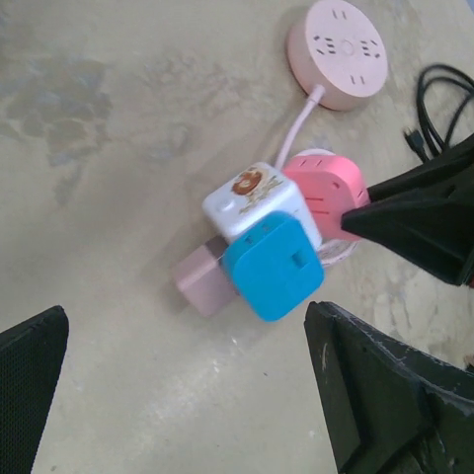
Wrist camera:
If a scanner read this picture from top to bottom, which of the pink plug adapter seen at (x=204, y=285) or the white cube socket would get scanned first? Return JSON.
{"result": "the white cube socket"}

Looking through the wrist camera, on which side of the gripper would you not find the blue plug: right or left? Return JSON.
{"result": "left"}

